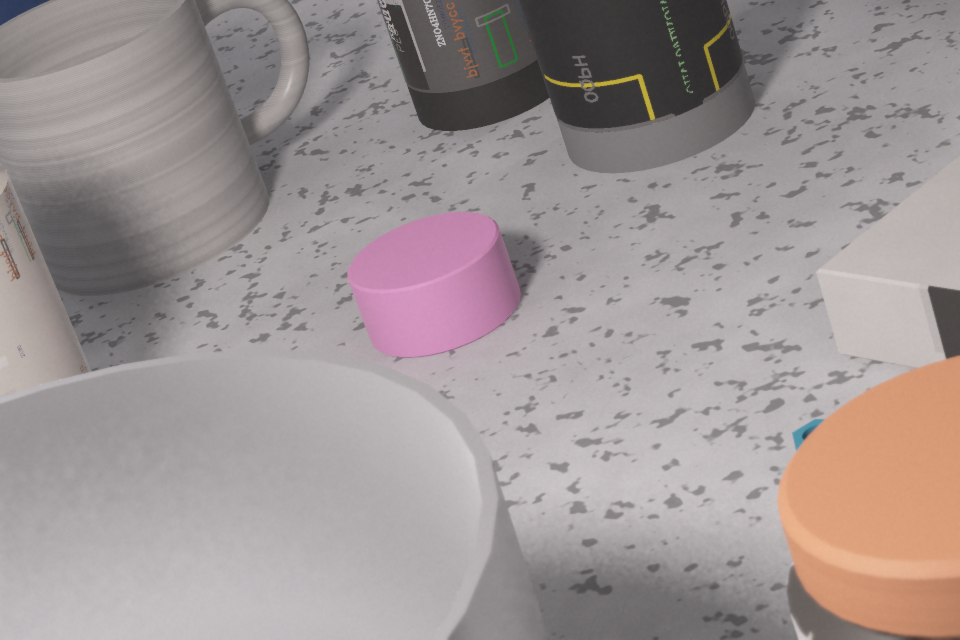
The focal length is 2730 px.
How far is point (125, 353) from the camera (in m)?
0.872
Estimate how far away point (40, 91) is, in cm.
88.4
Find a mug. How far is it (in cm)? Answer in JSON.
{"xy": [135, 136], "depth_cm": 89.3}
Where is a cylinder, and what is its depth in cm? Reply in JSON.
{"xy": [434, 284], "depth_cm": 79.2}
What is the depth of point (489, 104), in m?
0.944
